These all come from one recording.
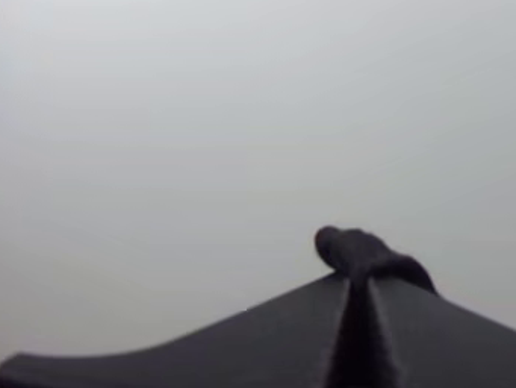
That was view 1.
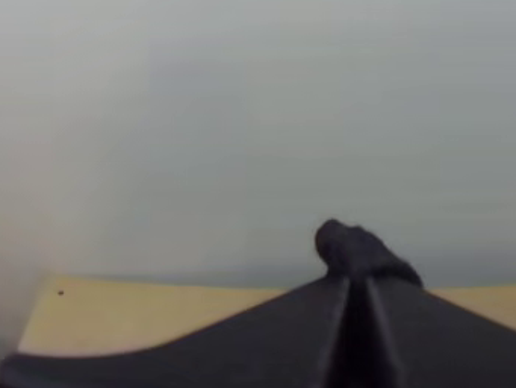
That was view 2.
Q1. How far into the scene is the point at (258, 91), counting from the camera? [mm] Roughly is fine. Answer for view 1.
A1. The point at (258, 91) sits about 536 mm away.

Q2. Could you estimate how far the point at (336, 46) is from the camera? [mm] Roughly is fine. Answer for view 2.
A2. About 419 mm.

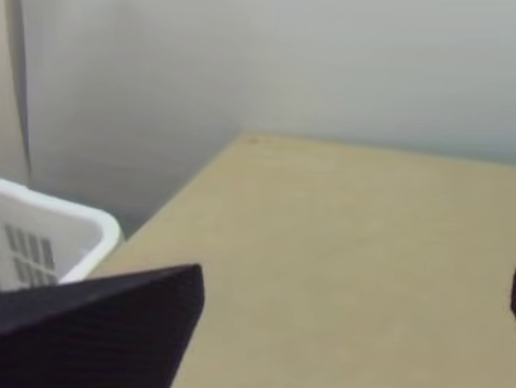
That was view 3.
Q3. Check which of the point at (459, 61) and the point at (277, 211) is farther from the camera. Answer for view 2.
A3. Farther: the point at (277, 211)

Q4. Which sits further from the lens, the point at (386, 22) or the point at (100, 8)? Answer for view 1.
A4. The point at (100, 8) is deeper.

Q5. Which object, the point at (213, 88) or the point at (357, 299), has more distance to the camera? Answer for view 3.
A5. The point at (213, 88) is farther.

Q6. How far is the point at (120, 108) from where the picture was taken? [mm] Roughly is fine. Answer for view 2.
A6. Its depth is about 466 mm.

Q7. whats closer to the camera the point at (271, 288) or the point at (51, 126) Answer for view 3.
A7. The point at (271, 288).

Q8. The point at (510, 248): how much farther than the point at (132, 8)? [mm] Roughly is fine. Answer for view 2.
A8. By about 125 mm.

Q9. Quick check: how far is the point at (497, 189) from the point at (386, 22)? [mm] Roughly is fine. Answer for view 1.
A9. The distance is about 204 mm.

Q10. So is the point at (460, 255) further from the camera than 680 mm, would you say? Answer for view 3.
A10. no

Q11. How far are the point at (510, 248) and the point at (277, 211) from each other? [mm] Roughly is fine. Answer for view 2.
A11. roughly 265 mm

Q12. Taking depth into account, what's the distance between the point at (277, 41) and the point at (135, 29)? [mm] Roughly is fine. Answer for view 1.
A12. Looks like 180 mm.

